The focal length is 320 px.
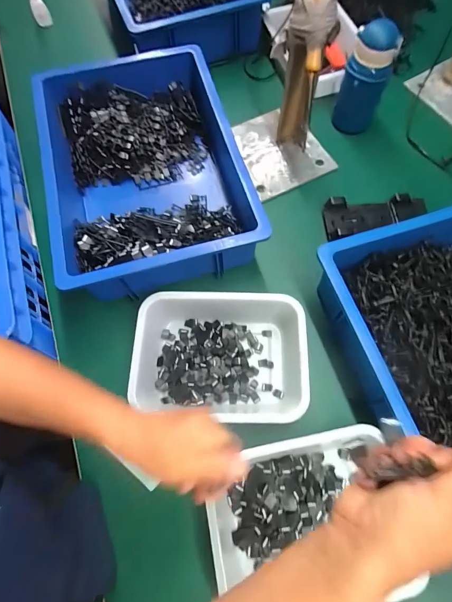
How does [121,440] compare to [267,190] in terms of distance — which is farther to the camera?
[267,190]

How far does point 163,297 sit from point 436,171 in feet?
2.00

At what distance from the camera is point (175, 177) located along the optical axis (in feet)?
2.16

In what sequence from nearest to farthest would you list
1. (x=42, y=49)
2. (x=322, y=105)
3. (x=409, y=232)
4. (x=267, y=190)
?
(x=409, y=232) → (x=267, y=190) → (x=322, y=105) → (x=42, y=49)

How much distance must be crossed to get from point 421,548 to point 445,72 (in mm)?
940

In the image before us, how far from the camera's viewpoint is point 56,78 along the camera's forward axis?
0.62m

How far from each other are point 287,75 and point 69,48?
880 mm

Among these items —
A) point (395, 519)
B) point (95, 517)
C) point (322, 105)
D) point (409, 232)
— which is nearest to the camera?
point (395, 519)

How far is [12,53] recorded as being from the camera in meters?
1.08

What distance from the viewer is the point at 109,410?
0.29 meters

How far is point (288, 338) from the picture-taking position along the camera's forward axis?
51.9cm

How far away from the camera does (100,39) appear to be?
1.02 meters

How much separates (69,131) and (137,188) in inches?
6.58

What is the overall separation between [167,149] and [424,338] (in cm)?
57.0

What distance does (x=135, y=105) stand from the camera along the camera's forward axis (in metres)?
0.67

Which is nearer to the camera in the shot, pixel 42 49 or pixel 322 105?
pixel 322 105

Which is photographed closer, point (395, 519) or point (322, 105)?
point (395, 519)

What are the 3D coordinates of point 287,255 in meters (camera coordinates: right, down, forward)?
(0.142, -0.103, 0.722)

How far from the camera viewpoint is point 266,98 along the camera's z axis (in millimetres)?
800

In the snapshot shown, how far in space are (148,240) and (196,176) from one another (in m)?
0.22

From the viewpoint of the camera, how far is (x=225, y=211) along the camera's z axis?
60.2 centimetres

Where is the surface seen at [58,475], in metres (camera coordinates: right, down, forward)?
(-0.215, 0.225, 0.418)

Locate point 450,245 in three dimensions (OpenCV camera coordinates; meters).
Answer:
(0.380, -0.094, 0.526)
